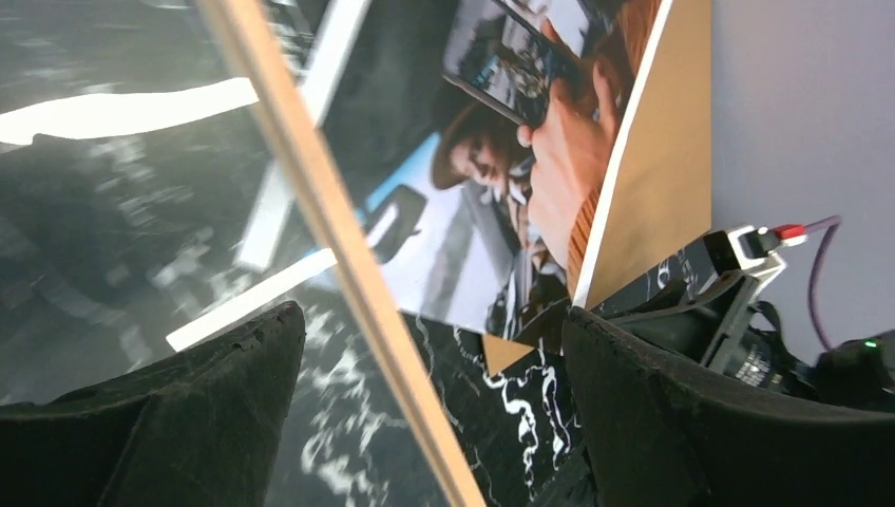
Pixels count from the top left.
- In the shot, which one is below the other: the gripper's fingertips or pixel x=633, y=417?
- Pixel x=633, y=417
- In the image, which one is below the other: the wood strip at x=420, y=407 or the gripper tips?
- The wood strip at x=420, y=407
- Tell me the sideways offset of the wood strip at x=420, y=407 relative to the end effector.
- Left by 10mm
